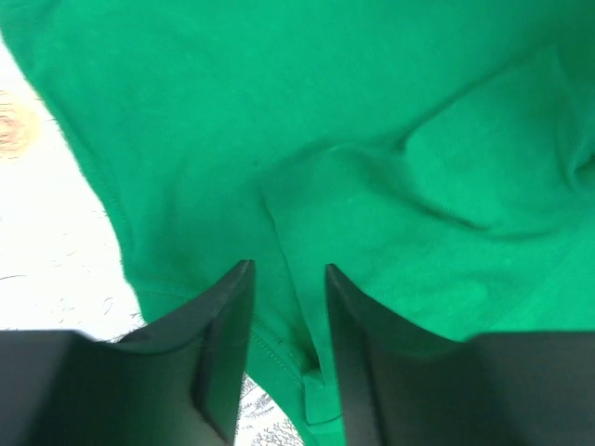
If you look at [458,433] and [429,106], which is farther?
[429,106]

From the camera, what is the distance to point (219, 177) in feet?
0.611

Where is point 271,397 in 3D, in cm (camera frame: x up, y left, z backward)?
(-9.6, 1.0, -20.4)

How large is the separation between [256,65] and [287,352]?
151mm

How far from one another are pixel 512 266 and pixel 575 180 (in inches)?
2.13

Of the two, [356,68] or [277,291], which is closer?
[356,68]

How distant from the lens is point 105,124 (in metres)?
0.179

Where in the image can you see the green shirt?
[372, 111]

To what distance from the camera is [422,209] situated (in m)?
0.185

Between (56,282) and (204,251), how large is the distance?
0.084 meters

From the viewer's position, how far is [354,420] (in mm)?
78

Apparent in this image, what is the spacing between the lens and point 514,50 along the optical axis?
17.4 cm

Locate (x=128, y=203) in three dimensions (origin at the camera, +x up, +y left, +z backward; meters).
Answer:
(0.011, 0.083, -0.186)

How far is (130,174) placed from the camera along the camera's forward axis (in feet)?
0.602

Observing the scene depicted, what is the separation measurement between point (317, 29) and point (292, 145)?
55 mm

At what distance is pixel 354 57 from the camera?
0.573ft

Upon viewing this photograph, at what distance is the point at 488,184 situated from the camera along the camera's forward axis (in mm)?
183
